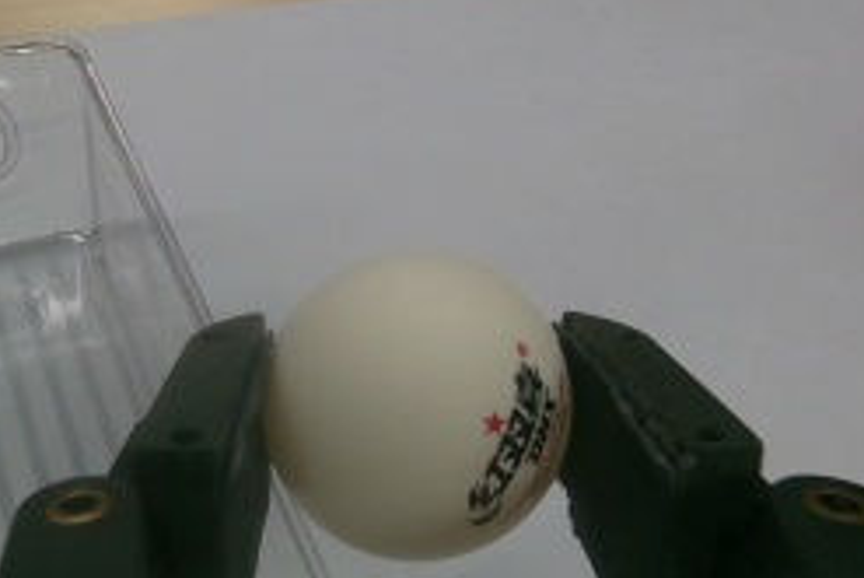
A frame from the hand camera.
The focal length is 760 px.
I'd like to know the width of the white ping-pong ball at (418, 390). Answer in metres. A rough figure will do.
0.03
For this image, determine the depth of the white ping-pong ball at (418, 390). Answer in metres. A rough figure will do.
0.07
